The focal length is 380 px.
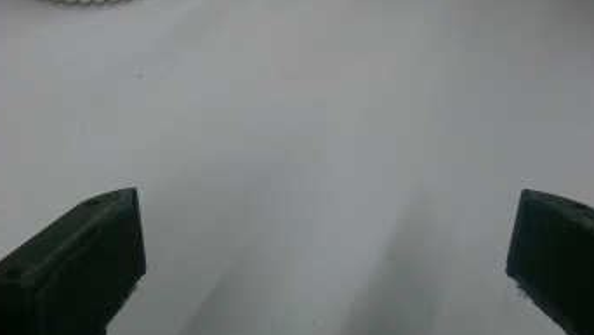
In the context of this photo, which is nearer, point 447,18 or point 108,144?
point 108,144

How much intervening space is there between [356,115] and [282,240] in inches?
2.76

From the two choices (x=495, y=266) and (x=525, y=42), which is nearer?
(x=495, y=266)

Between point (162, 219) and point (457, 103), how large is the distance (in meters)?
0.144

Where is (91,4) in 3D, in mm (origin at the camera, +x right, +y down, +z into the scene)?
(-110, -87, 201)

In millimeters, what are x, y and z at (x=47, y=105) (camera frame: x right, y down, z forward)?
(-108, -27, 161)

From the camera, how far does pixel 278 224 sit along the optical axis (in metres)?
0.139

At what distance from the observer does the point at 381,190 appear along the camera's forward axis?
151mm

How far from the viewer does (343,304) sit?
0.410ft

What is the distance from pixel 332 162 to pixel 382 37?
0.295ft

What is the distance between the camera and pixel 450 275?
0.439 ft

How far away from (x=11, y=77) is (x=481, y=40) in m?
0.238

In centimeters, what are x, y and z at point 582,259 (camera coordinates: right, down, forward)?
(5.4, 1.7, 7.1)

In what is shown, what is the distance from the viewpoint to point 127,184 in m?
0.143

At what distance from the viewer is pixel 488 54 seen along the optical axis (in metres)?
0.205

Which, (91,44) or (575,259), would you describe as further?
(91,44)

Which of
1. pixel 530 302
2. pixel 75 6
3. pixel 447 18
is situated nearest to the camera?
pixel 530 302

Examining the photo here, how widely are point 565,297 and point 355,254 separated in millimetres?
69

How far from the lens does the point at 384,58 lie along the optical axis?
19.7cm

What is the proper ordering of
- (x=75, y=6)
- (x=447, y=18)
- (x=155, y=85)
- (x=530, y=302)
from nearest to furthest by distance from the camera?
(x=530, y=302) → (x=155, y=85) → (x=75, y=6) → (x=447, y=18)

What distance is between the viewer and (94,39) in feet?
0.612

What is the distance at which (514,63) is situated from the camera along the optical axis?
203 mm

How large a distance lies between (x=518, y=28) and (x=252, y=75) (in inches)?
6.26
